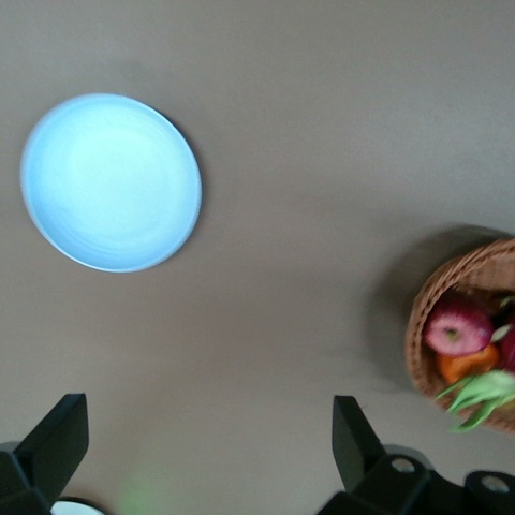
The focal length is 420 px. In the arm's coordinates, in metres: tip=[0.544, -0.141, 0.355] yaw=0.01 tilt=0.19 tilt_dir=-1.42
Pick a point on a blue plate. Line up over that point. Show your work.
Blue plate: pixel (112, 180)
Going straight down, the gripper lands at: (219, 231)
Gap right in the picture ≈ -0.123 m
Gap up in the picture ≈ 0.065 m
Picture right, in the arm's axes = (cos(yaw), sin(yaw)) = (cos(0.01), sin(0.01)) = (1.000, 0.010)
Picture up, in the arm's axes = (-sin(yaw), cos(yaw)) = (-0.010, 1.000)
Move = gap right · picture right + gap up · picture up = -0.123 · (1.000, 0.010) + 0.065 · (-0.010, 1.000) = (-0.124, 0.064) m
New position = tip + move = (0.544, -0.141) + (-0.124, 0.064) = (0.420, -0.077) m
Length of the move = √((-0.124)² + 0.064²) = 0.140 m
Lined up before the move (within 0.02 m)? 0.140 ≥ 0.02, so no
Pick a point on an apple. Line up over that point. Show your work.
Apple: pixel (458, 325)
Going straight down, the gripper lands at: (219, 231)
Gap right in the picture ≈ 0.264 m
Gap up in the picture ≈ -0.095 m
Picture right, in the arm's axes = (cos(yaw), sin(yaw)) = (cos(0.01), sin(0.01)) = (1.000, 0.010)
Picture up, in the arm's axes = (-sin(yaw), cos(yaw)) = (-0.010, 1.000)
Move = gap right · picture right + gap up · picture up = 0.264 · (1.000, 0.010) + (-0.095) · (-0.010, 1.000) = (0.265, -0.092) m
New position = tip + move = (0.544, -0.141) + (0.265, -0.092) = (0.809, -0.233) m
Length of the move = √(0.265² + (-0.092)²) = 0.281 m
Lined up before the move (within 0.02 m)? 0.281 ≥ 0.02, so no
